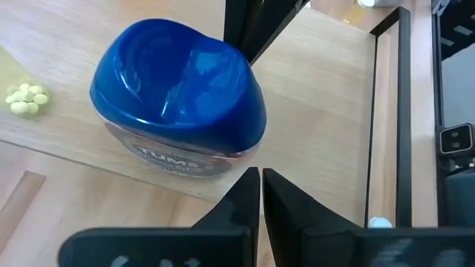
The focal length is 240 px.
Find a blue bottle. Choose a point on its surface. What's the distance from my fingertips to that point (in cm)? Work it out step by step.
Where the fingertips would meet: at (261, 177), depth ≈ 11.0 cm
Blue bottle: at (177, 93), depth ≈ 7.5 cm
Forward = object depth − fingertip depth = 7.5 − 11.0 = -3.5 cm
Right of the fingertips ≈ -3.0 cm
Down from the fingertips ≈ -3.2 cm
Distance = √(forward² + right² + down²) = √((-3.5)² + (-3.0)² + (-3.2)²) = 5.6 cm
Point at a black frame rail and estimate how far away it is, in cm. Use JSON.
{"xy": [399, 15], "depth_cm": 20.5}
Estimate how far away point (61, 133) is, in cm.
14.4
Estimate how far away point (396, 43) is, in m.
0.197
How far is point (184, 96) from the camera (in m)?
0.075
